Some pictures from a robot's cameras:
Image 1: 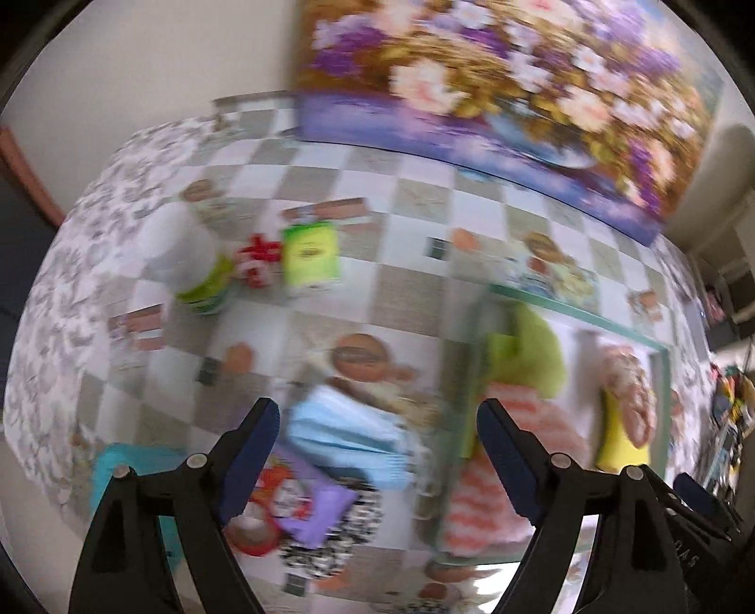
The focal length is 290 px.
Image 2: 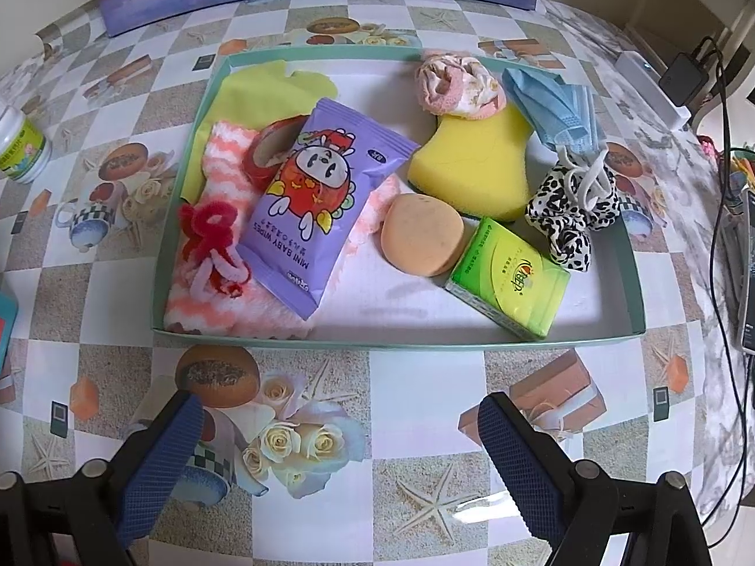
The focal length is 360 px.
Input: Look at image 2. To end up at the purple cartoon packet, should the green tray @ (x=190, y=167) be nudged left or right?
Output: right
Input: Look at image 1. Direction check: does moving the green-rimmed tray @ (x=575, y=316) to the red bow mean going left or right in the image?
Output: left
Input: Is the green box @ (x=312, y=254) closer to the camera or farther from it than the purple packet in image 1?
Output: farther
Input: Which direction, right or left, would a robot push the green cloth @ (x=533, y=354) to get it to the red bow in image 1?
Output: left
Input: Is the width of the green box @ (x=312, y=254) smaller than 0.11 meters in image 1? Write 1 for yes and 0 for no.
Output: 1
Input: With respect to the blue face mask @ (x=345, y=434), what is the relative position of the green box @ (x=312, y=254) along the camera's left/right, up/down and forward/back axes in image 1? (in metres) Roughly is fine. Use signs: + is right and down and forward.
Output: [-0.03, -0.14, 0.04]
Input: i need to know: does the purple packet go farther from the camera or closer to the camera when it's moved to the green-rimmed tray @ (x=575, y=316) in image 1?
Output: farther
